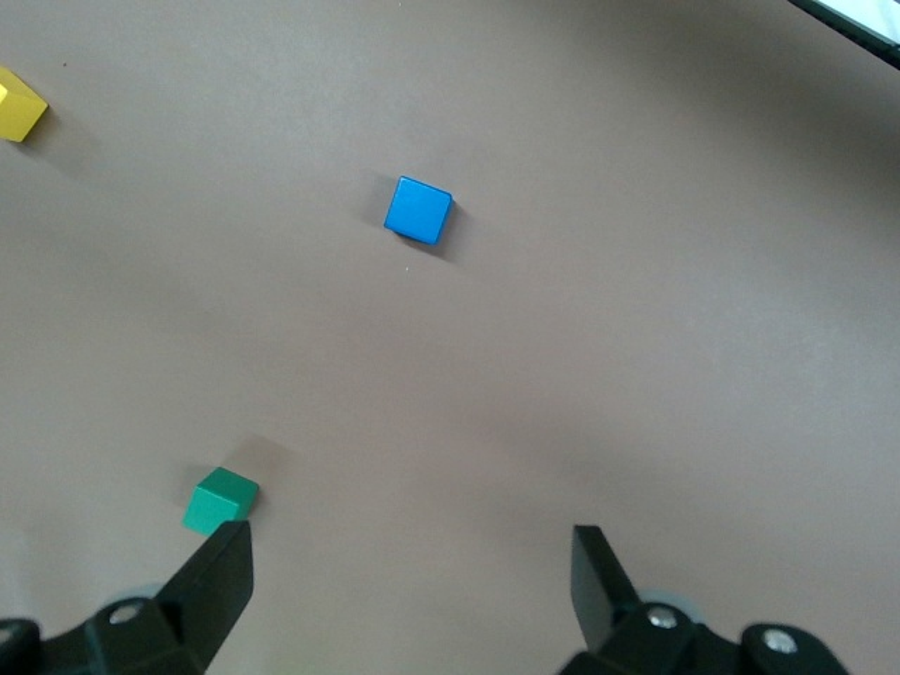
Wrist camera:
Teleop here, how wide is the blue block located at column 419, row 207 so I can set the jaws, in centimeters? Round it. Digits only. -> 5
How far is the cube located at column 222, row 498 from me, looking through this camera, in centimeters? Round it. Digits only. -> 53
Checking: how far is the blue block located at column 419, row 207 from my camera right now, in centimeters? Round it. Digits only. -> 49
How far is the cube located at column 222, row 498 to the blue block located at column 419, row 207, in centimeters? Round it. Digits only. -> 34
